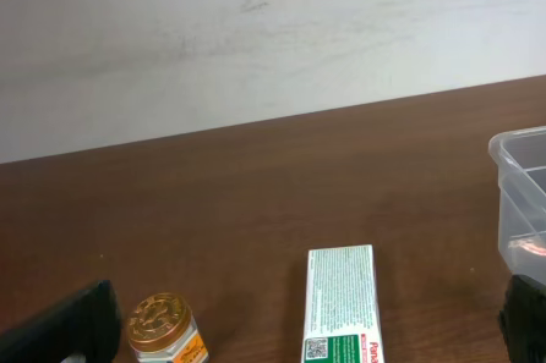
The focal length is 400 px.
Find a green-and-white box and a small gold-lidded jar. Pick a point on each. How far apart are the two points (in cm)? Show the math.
Green-and-white box: at (342, 339), depth ≈ 24.4 cm
Small gold-lidded jar: at (164, 339), depth ≈ 23.8 cm
Offset across the image ≈ 10.7 cm
Depth offset = 24.4 − 23.8 = 0.6 cm
Distance = √(offset across the image² + depth offset²) = √(10.7² + 0.6²) = 10.7 cm
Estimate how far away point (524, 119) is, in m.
0.514
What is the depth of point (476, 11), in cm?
57.3
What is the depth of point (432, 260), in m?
0.328
